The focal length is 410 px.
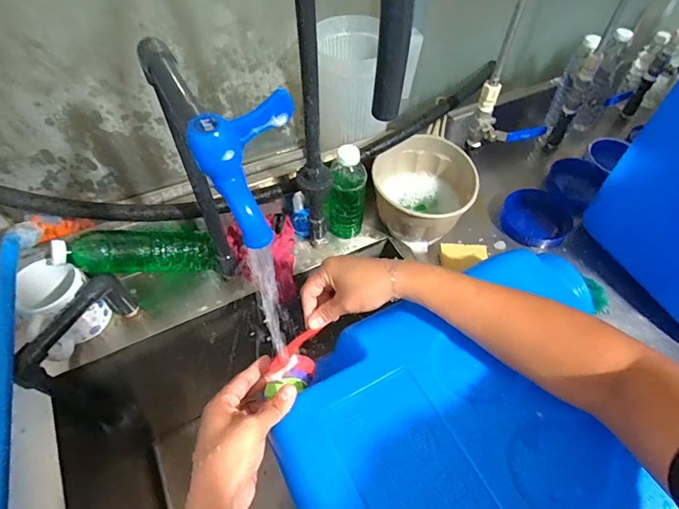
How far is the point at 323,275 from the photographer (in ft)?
1.45

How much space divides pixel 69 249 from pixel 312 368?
1.140 feet

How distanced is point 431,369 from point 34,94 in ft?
1.97

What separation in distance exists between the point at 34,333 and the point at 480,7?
1114 millimetres

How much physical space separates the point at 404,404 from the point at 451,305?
0.329 ft

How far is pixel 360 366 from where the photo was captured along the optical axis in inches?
15.57

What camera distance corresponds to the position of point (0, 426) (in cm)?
44.9

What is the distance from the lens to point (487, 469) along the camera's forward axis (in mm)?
335

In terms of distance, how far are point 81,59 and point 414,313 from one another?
0.53 metres

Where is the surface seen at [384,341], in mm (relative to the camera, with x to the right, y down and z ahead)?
(46, 88, 411)

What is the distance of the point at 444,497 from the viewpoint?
0.33m

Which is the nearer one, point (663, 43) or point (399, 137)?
point (399, 137)

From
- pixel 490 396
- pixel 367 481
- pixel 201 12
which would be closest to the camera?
pixel 367 481

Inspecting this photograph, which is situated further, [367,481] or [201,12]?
[201,12]

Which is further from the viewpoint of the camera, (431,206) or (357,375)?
(431,206)

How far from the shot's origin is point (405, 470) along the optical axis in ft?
1.11

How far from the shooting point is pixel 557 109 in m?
0.80

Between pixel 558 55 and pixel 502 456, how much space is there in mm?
851

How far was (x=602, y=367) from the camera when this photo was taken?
0.32 meters

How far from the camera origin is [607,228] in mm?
686

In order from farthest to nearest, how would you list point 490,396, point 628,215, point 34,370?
point 628,215 > point 34,370 > point 490,396

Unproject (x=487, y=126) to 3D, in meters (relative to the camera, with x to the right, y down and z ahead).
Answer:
(0.244, -0.210, 0.656)

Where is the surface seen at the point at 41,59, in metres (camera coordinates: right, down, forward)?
(-0.365, -0.240, 0.541)
